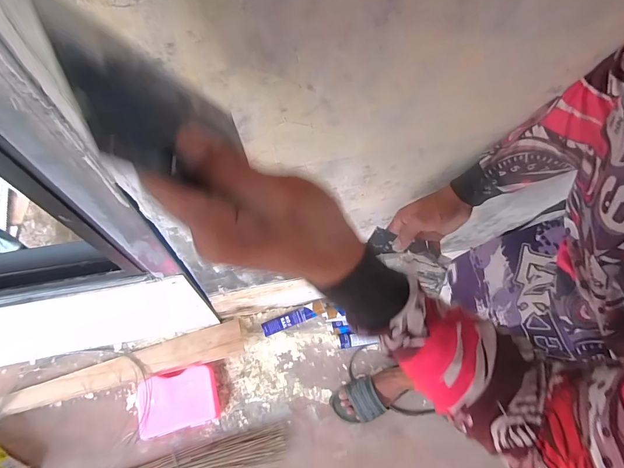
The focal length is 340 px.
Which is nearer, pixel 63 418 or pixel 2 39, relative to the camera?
pixel 2 39

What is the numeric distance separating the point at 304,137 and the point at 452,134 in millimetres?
196

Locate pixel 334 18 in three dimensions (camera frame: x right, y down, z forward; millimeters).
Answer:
(16, -154, 249)

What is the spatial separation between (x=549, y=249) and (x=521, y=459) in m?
0.38

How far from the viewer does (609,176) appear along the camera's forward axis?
284 millimetres

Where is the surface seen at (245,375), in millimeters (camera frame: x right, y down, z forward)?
(-213, 455, 1102)

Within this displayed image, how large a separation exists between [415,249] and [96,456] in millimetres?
1114

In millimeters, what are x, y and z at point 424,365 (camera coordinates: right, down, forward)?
(80, 93, 245)

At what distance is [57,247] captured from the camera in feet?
2.10

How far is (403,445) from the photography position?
1.07 m

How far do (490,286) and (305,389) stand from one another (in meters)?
0.72

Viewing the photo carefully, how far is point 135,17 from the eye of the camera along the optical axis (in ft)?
0.72

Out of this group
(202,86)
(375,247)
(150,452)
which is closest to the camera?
(202,86)

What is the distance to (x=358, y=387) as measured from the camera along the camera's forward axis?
1.10 m

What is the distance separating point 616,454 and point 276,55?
333 mm

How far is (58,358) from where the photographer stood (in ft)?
3.47

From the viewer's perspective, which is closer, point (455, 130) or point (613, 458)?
point (613, 458)

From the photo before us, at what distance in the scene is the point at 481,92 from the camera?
1.213 ft

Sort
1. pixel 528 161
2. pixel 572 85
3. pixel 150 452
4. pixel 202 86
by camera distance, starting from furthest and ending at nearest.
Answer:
pixel 150 452
pixel 528 161
pixel 572 85
pixel 202 86

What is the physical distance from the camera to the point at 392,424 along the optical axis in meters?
1.10

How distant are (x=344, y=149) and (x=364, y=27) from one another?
0.16 metres

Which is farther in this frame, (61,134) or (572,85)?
(572,85)

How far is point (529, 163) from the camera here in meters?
0.43
